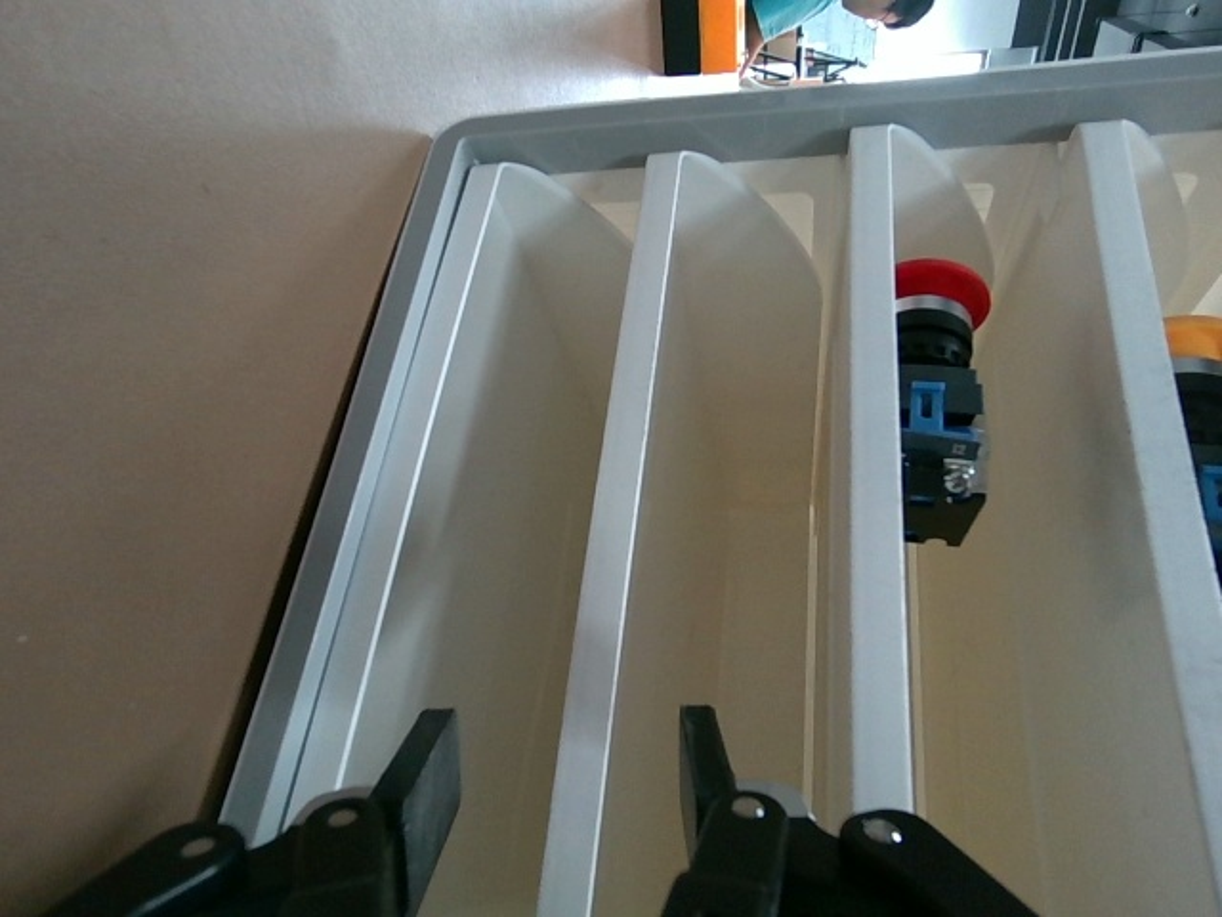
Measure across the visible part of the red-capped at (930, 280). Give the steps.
True span ≈ 3.0 cm
Endpoints: (896, 267), (990, 304)
Apparent span = √((990 − 896)² + (304 − 267)²) = 101 px
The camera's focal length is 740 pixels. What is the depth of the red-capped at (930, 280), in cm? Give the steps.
Depth = focal length × true span / apparent span = 740 × 3.0 / 101 = 22.0 cm
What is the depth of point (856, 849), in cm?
10.4
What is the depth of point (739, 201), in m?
0.252
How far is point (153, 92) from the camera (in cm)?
15.4
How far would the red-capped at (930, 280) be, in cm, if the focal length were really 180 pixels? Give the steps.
Depth = focal length × true span / apparent span = 180 × 3.0 / 101 = 5.3 cm
